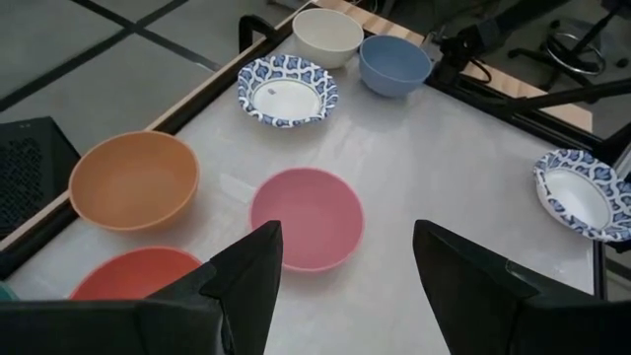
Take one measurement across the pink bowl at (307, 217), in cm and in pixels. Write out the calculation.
Actual size ≈ 14.7 cm
Edge pixels: (275, 175), (344, 261)
Apparent size = √((344 - 275)² + (261 - 175)²) = 110 px
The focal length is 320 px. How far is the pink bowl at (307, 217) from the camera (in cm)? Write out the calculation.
Depth = focal length × actual size / apparent size = 320 × 14.7 / 110 = 42.8 cm
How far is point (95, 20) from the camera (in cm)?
168.5
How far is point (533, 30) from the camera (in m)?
2.51
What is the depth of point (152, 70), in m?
1.54
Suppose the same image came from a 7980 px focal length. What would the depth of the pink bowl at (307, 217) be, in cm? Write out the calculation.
Depth = focal length × actual size / apparent size = 7980 × 14.7 / 110 = 1066.4 cm
